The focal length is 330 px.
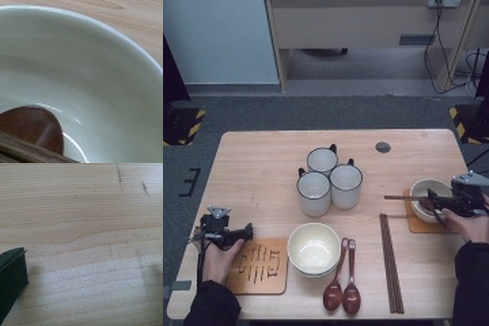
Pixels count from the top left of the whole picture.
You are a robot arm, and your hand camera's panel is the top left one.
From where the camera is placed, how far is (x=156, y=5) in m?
0.245

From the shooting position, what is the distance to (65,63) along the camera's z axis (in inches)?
6.00

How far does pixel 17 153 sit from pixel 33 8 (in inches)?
2.84

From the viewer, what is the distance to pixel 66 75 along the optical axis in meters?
0.156

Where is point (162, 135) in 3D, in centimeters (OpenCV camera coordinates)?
(3.0, 2.0, 12.8)

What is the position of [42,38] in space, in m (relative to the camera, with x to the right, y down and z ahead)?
(-0.018, -0.020, 0.145)

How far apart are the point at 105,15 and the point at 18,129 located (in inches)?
4.58

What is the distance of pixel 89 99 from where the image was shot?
158 millimetres

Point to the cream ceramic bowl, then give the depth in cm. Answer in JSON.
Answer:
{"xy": [127, 69], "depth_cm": 13.6}

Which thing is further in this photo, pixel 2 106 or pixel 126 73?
pixel 2 106

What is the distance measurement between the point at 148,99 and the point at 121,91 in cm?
1.5

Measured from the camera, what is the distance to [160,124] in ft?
0.420

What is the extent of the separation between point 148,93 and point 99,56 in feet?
0.087

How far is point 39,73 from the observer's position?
6.23 inches

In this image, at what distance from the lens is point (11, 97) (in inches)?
6.46

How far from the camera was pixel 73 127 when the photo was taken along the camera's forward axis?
16.7 centimetres
